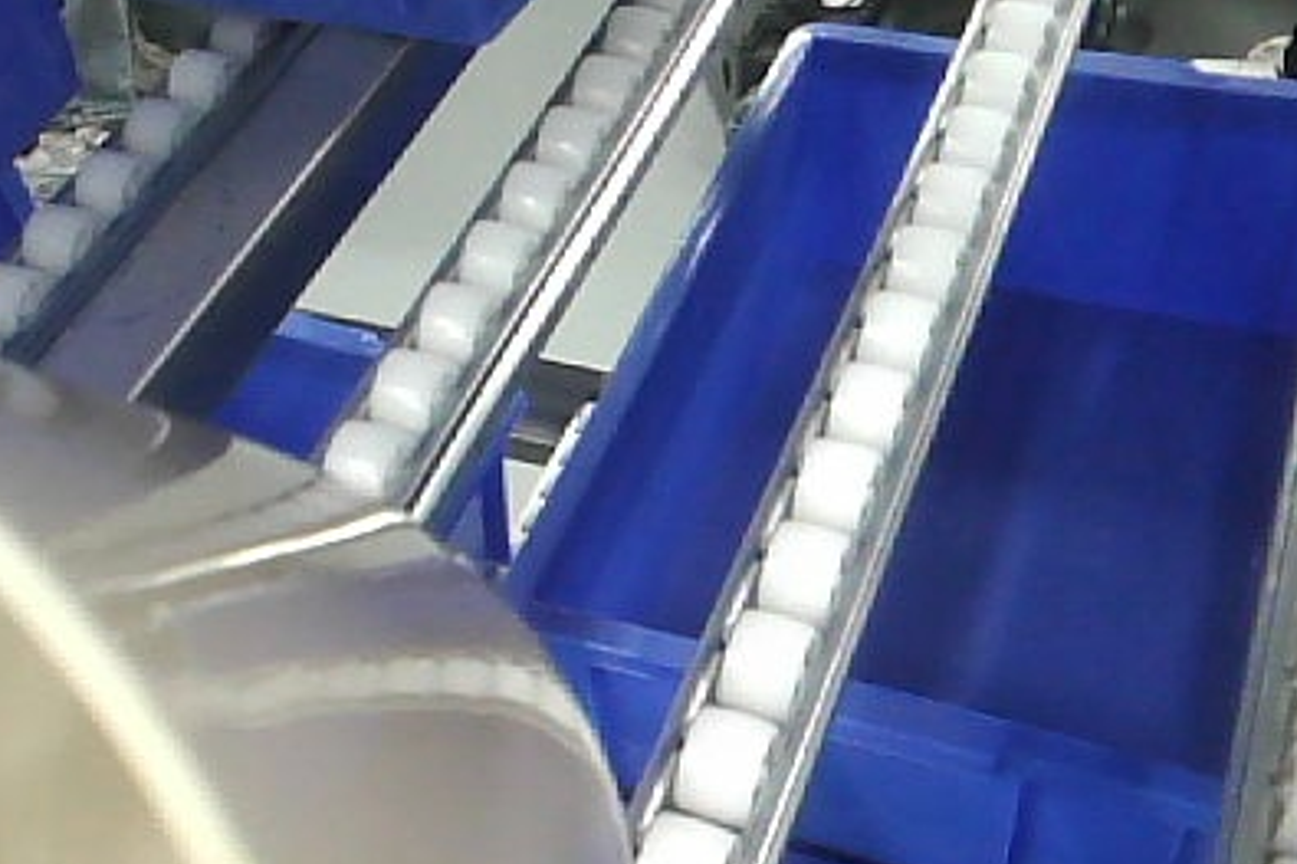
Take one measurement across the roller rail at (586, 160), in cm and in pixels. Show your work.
Physical size ≈ 4.6 cm
Edges: (532, 130), (635, 188)
Apparent size = sqrt((635 - 532)^2 + (188 - 130)^2) = 118 px
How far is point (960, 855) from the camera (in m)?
0.757
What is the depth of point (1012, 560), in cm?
90.2
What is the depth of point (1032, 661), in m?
0.857
